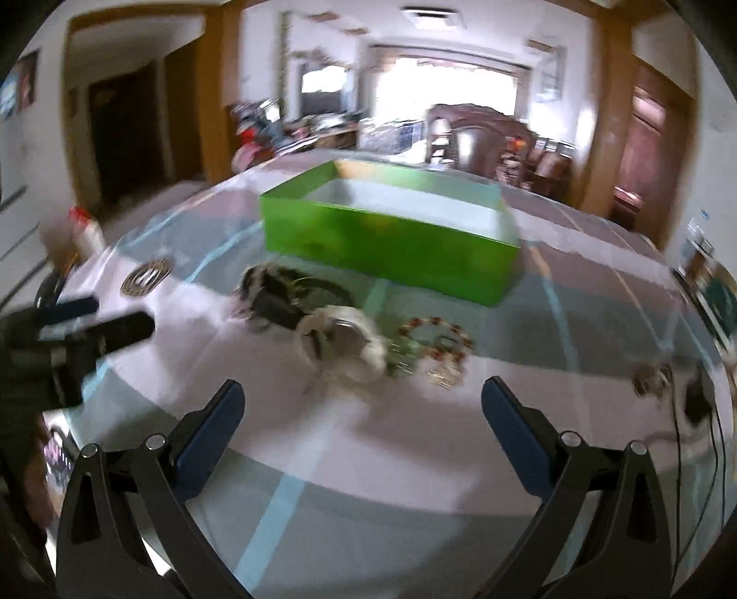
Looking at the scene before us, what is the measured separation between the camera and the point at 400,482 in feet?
0.48

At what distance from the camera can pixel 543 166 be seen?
2.17 meters

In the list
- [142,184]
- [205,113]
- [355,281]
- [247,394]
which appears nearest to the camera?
[247,394]

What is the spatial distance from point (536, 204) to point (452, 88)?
560.6cm

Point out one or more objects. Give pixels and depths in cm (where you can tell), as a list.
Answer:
- white watch (343,343): 22.0 cm
- round metal badge (148,277): 28.3 cm
- red bead bracelet (435,339)
- charger (691,406)
- green open box (392,240): 26.3 cm
- dark beaded bracelet (281,295)

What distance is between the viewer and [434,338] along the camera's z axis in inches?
9.42

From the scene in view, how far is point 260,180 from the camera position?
22.09 inches

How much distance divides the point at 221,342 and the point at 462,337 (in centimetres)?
21.1

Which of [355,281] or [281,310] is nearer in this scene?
[281,310]

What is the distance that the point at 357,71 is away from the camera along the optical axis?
14.246ft

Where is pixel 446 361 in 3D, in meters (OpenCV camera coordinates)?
(0.066, 0.050, 0.219)

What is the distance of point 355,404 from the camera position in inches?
7.39

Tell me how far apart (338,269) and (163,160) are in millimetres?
4417

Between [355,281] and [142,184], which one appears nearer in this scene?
[355,281]

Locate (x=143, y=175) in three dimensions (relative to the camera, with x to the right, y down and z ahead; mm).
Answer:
(-3535, -1982, 3175)

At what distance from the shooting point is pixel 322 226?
0.28m

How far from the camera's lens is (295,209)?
10.98 inches

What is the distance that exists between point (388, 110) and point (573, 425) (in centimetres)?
624.8
